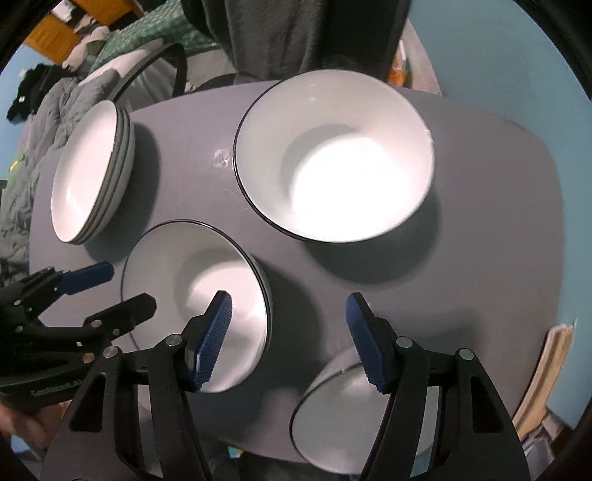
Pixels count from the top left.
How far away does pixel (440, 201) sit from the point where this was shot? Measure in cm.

Estimated at 14.5 centimeters.

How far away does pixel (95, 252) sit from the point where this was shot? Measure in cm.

Estimated at 20.4 centimeters.

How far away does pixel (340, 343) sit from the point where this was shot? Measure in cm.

Estimated at 15.3 centimeters.

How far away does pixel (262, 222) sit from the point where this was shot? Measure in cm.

Estimated at 16.9 centimeters.

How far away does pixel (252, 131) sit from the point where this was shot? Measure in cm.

Estimated at 11.9 centimeters.

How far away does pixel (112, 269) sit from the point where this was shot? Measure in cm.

Estimated at 14.6 centimeters.

